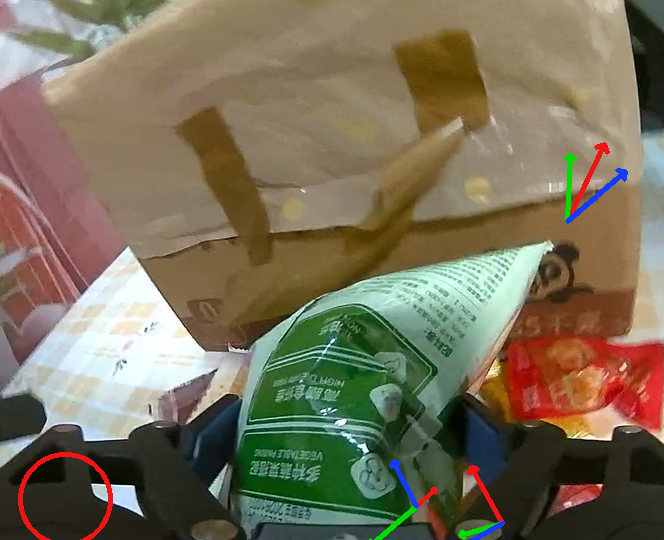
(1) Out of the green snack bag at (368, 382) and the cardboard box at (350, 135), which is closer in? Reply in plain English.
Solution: Looking at the green snack bag at (368, 382) and the cardboard box at (350, 135), what sits nearer the lens is the green snack bag.
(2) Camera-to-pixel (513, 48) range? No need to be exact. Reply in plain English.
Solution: Along the camera's viewing axis, pixel (513, 48) is 132 mm out.
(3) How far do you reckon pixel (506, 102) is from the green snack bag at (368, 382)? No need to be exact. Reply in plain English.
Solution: A string stretched from pixel (506, 102) to the green snack bag at (368, 382) would measure 110 mm.
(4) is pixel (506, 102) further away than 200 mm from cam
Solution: no
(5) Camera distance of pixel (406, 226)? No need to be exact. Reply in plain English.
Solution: The camera depth at pixel (406, 226) is 186 mm.
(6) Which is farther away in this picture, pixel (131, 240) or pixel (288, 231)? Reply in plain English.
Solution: Comparing pixel (131, 240) with pixel (288, 231), the object at greater depth is pixel (131, 240).
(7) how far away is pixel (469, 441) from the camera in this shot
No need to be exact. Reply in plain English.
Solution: Seen from the camera, pixel (469, 441) lies at a depth of 104 mm.
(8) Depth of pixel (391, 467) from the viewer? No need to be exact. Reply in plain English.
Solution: From where the picture was taken, pixel (391, 467) is about 90 mm away.
